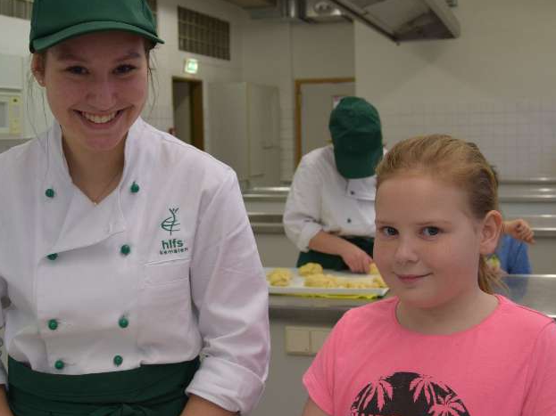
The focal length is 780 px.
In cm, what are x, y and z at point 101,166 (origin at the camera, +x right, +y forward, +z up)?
(-30, 133, 7)

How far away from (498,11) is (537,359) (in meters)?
7.71

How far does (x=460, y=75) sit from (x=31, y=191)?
759 cm

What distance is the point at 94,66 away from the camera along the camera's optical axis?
1178 millimetres

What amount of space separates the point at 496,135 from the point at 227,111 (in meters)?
2.93

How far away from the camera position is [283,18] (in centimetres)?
955

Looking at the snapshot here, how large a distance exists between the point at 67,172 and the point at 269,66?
870 centimetres

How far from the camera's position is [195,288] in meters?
1.34

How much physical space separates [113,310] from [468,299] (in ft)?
1.82

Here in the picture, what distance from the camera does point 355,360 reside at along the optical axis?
1187mm

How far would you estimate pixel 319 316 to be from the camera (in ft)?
7.41

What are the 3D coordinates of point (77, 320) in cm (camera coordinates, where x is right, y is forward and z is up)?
(-32, 126, -18)

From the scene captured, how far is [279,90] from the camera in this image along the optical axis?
9.77m

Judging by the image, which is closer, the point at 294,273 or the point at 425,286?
the point at 425,286

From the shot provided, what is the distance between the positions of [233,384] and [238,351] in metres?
0.05

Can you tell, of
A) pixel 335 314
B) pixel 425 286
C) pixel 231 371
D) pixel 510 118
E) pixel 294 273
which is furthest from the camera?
pixel 510 118

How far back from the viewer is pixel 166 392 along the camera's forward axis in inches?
51.7

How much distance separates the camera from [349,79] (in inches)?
379

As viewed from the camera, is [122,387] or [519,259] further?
[519,259]

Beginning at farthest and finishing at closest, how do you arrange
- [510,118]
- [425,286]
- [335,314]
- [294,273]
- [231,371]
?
[510,118]
[294,273]
[335,314]
[231,371]
[425,286]

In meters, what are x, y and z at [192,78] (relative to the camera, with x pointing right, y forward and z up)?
(-0.93, 8.46, 1.41)

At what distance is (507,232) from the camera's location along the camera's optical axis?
270 cm

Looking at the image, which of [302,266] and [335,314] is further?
[302,266]
